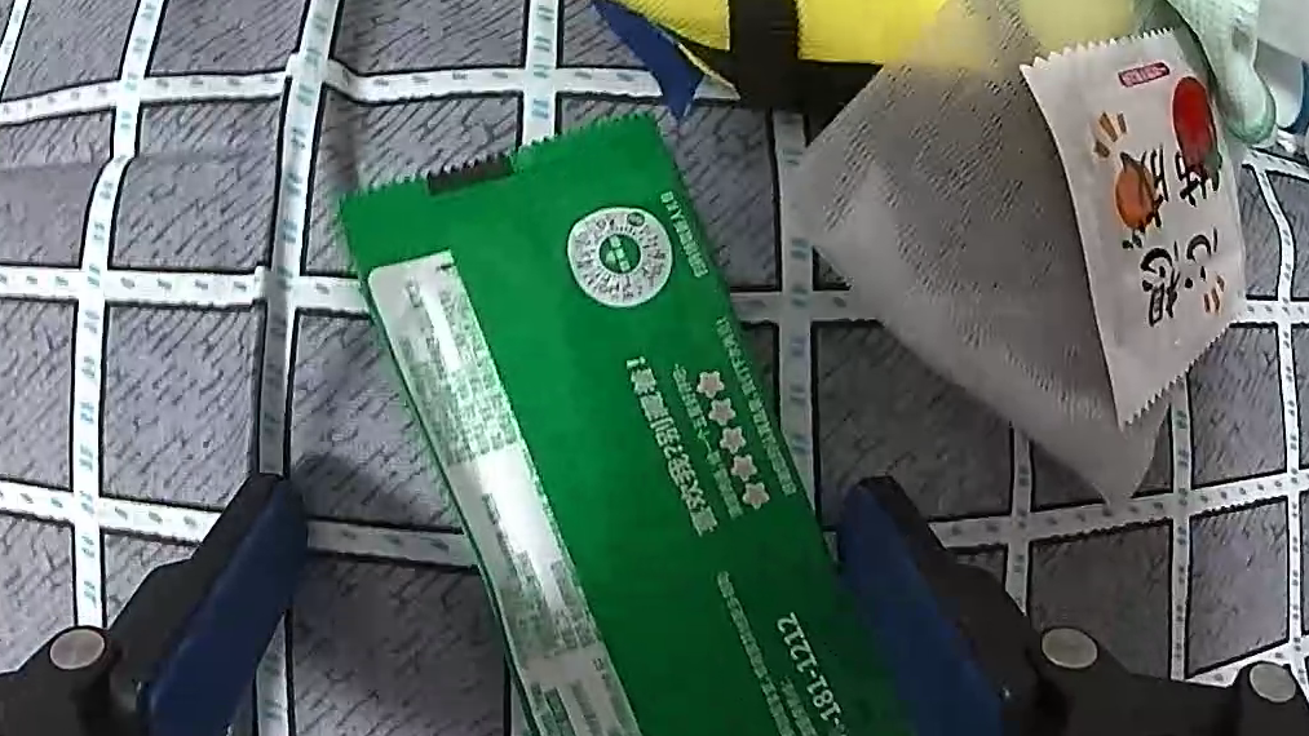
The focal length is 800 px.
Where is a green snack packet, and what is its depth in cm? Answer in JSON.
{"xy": [703, 686], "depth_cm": 10.2}
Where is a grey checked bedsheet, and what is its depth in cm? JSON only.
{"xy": [43, 85], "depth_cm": 13.4}
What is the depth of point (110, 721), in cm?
6.1
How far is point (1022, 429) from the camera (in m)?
0.11
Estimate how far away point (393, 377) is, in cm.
11.5
